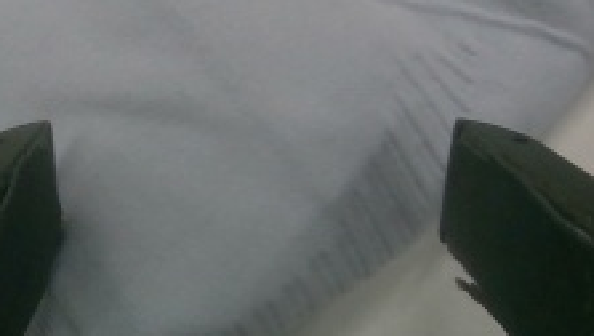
**is the surface at (550, 177) more distant from the lens than the surface at (201, 236)
Return a boolean.**
False

**What depth would a depth sensor at the camera report for the surface at (177, 137)?**
125 mm from the camera.

**What is the distance between the camera and the surface at (134, 174)?**
Depth: 119 mm.

**Pick the farther one: the surface at (97, 105) or the surface at (238, 329).**
I think the surface at (97, 105).

**From where this photo was taken, how far away is the surface at (83, 84)?**
Its depth is about 128 mm.

